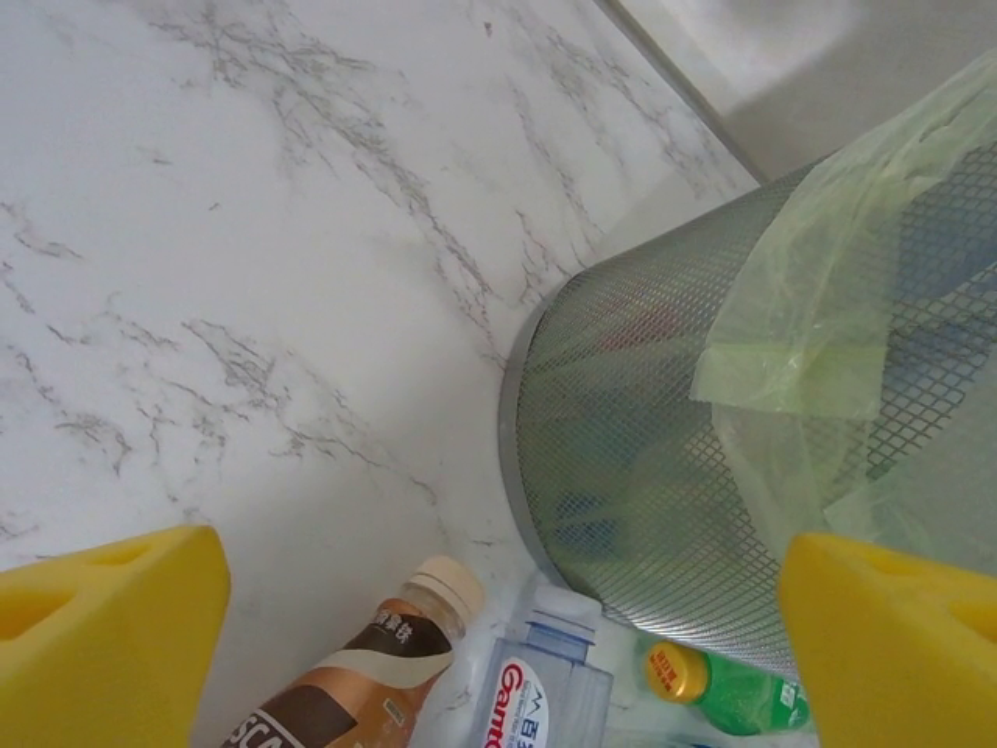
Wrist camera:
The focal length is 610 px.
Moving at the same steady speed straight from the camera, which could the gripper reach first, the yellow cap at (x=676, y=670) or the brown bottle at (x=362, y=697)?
the brown bottle

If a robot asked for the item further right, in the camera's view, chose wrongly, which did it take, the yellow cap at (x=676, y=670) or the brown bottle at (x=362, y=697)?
the brown bottle

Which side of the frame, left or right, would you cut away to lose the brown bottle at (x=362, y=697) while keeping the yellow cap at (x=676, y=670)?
left

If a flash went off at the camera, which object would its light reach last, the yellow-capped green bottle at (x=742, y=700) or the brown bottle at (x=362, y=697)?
the yellow-capped green bottle

